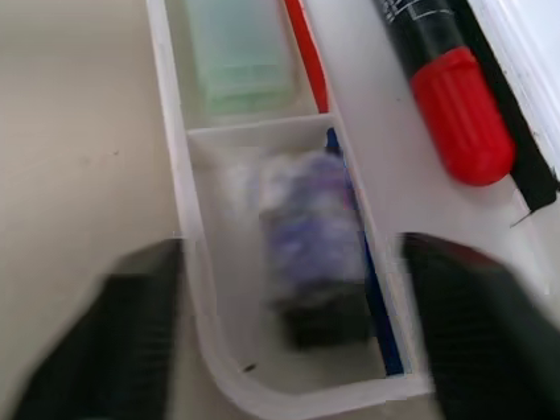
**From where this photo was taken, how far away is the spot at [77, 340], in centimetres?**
roughly 7.0 centimetres

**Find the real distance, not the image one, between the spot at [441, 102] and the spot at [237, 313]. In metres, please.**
roughly 0.076 metres

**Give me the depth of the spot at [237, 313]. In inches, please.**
roughly 4.5 inches

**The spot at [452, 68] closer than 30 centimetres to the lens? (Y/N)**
Y

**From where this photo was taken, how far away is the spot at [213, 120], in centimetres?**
roughly 13.4 centimetres

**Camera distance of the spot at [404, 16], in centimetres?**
roughly 14.9 centimetres

